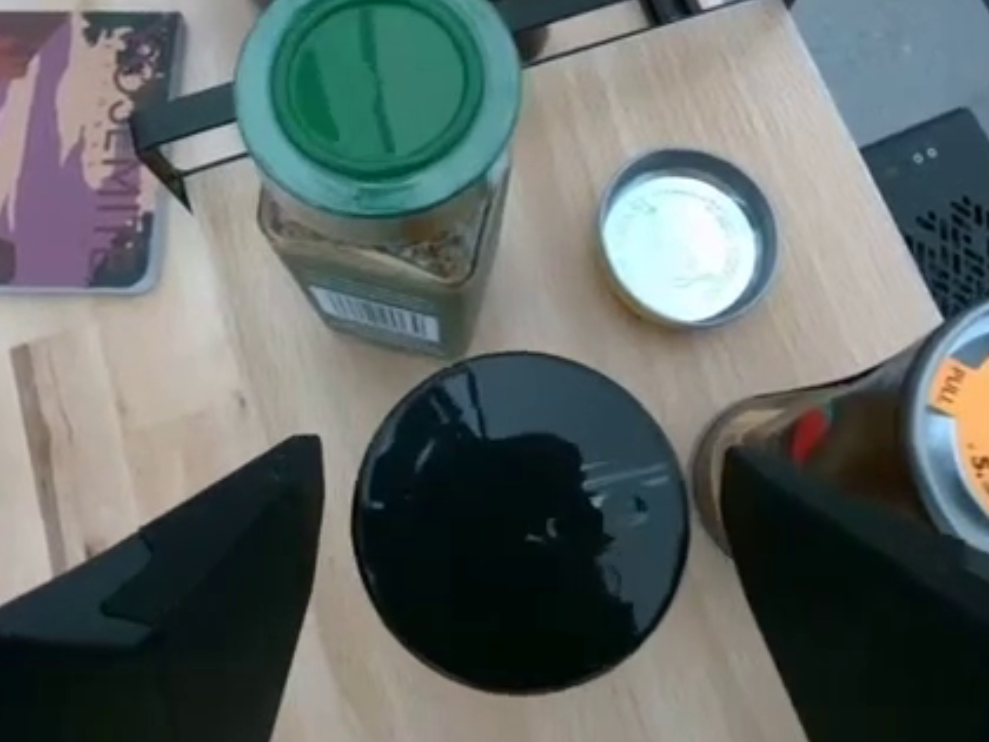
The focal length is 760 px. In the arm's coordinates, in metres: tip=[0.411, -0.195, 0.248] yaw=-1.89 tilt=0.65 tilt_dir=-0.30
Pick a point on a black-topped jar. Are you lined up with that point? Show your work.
Black-topped jar: at (516, 495)
Going straight down, the gripper lands at: (530, 476)
Gap right in the image ~ -0.002 m
Gap up in the image ~ -0.003 m
Image right, in the arm's axes = (cos(yaw), sin(yaw)) = (cos(-1.89), sin(-1.89)) = (-0.314, -0.949)
Image up, in the arm's axes = (-sin(yaw), cos(yaw)) = (0.949, -0.314)
Move = gap right * image right + gap up * image up = -0.002 * (-0.314, -0.949) + (-0.003) * (0.949, -0.314) = (-0.002, 0.003) m
New position = tip + move = (0.411, -0.195) + (-0.002, 0.003) = (0.409, -0.192) m
Length of the move = sqrt((-0.002)**2 + 0.003**2) = 0.004 m
Lined up (within 0.02 m)? 0.004 < 0.02, so yes
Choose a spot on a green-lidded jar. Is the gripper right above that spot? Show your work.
Green-lidded jar: at (375, 88)
Going straight down, the gripper lands at: (530, 476)
Gap right in the image ~ -0.023 m
Gap up in the image ~ 0.058 m
Image right, in the arm's axes = (cos(yaw), sin(yaw)) = (cos(-1.89), sin(-1.89)) = (-0.314, -0.949)
Image up, in the arm's axes = (-sin(yaw), cos(yaw)) = (0.949, -0.314)
Move = gap right * image right + gap up * image up = -0.023 * (-0.314, -0.949) + 0.058 * (0.949, -0.314) = (0.062, 0.004) m
New position = tip + move = (0.411, -0.195) + (0.062, 0.004) = (0.473, -0.191) m
Length of the move = sqrt(0.062**2 + 0.004**2) = 0.062 m
Lined up (within 0.02 m)? 0.062 >= 0.02, so no
